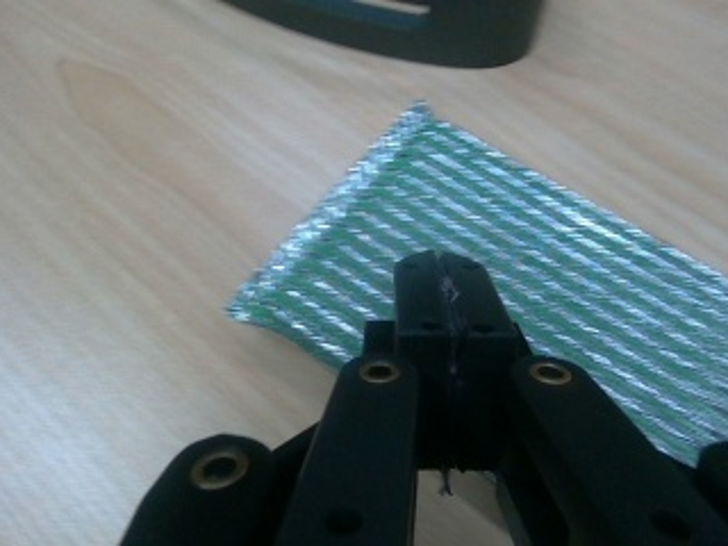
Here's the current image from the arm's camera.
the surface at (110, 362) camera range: 0.14 m
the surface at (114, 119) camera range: 0.18 m
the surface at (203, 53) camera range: 0.19 m
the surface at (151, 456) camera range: 0.13 m
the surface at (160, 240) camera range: 0.15 m
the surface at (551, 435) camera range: 0.06 m
